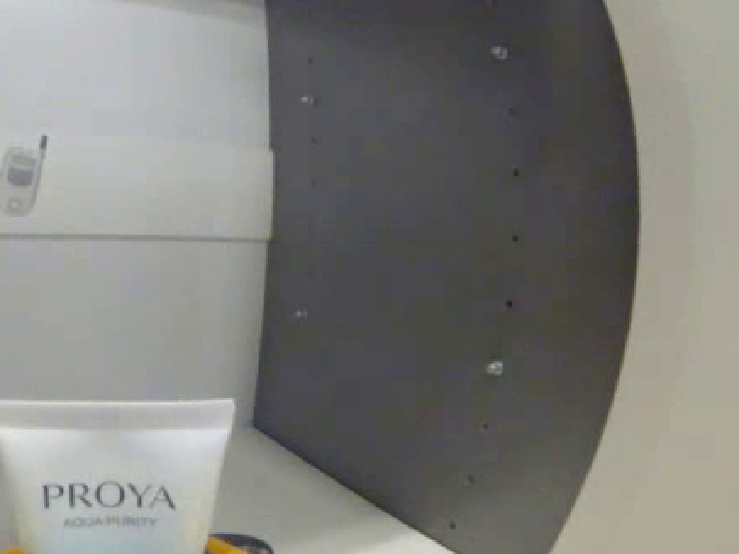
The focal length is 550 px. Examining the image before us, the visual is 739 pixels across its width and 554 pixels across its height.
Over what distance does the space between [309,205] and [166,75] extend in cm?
15.9

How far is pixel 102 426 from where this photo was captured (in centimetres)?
10.3

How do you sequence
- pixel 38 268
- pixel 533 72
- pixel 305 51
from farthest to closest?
pixel 305 51, pixel 38 268, pixel 533 72

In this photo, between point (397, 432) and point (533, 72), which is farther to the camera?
point (397, 432)

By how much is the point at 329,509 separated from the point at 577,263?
22.6 centimetres

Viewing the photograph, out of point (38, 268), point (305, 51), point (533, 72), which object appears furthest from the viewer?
point (305, 51)

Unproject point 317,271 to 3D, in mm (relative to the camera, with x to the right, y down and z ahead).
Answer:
(-38, -4, 402)

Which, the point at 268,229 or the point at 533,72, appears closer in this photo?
the point at 533,72

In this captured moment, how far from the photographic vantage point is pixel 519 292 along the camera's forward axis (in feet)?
0.904

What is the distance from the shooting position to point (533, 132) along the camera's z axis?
26.3cm

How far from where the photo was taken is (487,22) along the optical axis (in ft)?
0.885

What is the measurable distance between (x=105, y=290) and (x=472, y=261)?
0.828 ft

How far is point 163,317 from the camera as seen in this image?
389mm

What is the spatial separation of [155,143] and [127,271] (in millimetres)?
114

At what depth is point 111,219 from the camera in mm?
352

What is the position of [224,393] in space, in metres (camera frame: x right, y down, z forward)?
(-0.119, 0.113, 0.438)

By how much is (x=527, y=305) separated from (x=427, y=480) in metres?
0.133

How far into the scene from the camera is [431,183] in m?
0.318

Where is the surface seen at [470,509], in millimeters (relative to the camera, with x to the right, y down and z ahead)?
(71, 144, 287)

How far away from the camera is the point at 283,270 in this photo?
433mm

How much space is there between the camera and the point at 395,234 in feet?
1.122

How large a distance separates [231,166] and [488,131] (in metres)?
0.225
